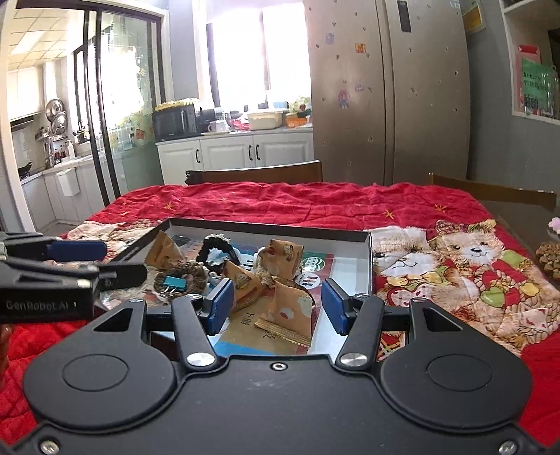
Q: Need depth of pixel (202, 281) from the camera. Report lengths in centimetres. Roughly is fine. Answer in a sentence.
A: In camera coordinates, pixel (202, 281) has a depth of 28 centimeters.
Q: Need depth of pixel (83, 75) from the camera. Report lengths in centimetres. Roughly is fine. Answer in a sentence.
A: In camera coordinates, pixel (83, 75) has a depth of 126 centimeters.
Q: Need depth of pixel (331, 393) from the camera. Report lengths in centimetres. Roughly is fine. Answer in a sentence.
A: In camera coordinates, pixel (331, 393) has a depth of 5 centimeters.
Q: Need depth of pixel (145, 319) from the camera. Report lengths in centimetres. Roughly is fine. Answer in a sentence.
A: In camera coordinates, pixel (145, 319) has a depth of 7 centimeters.
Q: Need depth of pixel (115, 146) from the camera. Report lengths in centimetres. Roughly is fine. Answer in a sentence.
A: In camera coordinates, pixel (115, 146) has a depth of 172 centimeters.
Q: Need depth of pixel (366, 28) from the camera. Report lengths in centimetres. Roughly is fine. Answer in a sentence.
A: In camera coordinates, pixel (366, 28) has a depth of 102 centimeters.
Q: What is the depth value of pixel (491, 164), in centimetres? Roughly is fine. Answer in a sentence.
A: Pixel (491, 164) is at a depth of 98 centimeters.
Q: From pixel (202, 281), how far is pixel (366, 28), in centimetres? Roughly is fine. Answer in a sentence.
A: The straight-line distance between pixel (202, 281) and pixel (366, 28) is 141 centimeters.
